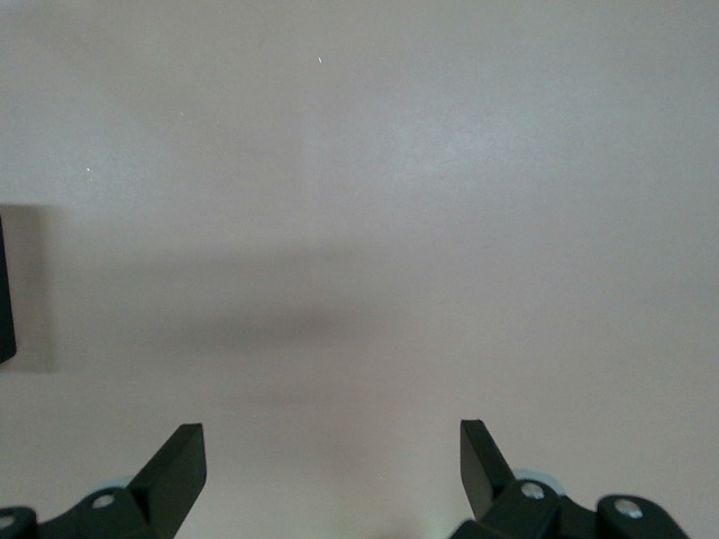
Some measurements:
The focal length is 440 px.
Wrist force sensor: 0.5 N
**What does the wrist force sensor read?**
0.5 N

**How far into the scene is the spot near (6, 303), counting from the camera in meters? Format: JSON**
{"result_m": 0.642}

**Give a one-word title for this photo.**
Gripper

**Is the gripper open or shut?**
The gripper is open, with a wide gap between its fingers.

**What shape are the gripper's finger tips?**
They are angular and taper to blunt, wedge-like ends.

